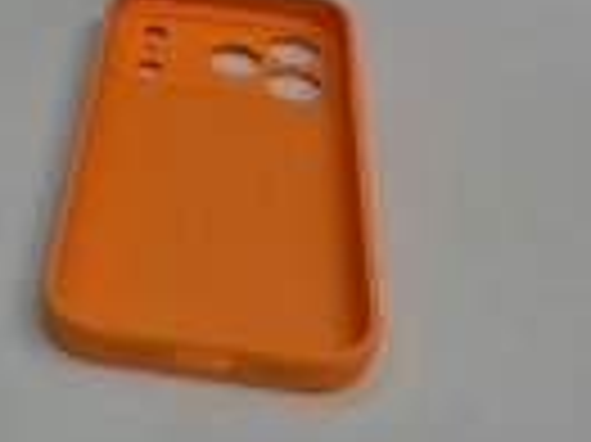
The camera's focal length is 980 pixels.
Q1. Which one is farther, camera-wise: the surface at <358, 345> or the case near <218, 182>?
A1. the case near <218, 182>

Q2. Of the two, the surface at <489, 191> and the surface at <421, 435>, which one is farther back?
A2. the surface at <489, 191>

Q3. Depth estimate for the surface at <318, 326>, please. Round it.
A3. 23 cm

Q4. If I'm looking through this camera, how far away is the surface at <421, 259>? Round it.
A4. 26 cm

